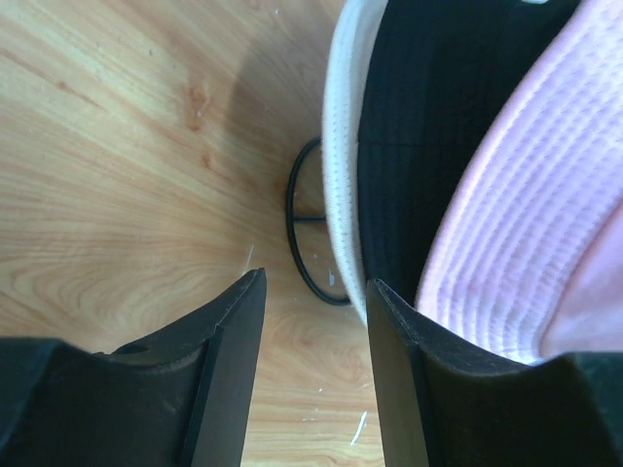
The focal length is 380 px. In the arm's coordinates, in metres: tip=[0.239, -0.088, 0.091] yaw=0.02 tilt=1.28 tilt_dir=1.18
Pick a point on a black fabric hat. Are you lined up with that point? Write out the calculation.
Black fabric hat: at (409, 146)
Going straight down, the gripper lands at: (183, 289)
Error right in the picture ≈ 0.028 m
Error up in the picture ≈ 0.061 m
Picture right, in the arm's axes = (cos(yaw), sin(yaw)) = (cos(0.02), sin(0.02)) = (1.000, 0.020)
Picture up, in the arm's axes = (-sin(yaw), cos(yaw)) = (-0.020, 1.000)
Move = error right × picture right + error up × picture up = 0.028 × (1.000, 0.020) + 0.061 × (-0.020, 1.000) = (0.027, 0.062) m
Goal = tip + move = (0.239, -0.088) + (0.027, 0.062) = (0.266, -0.026) m
Length of the move = √(0.027² + 0.062²) = 0.068 m
Lined up (within 0.02 m)? 0.068 ≥ 0.02, so no
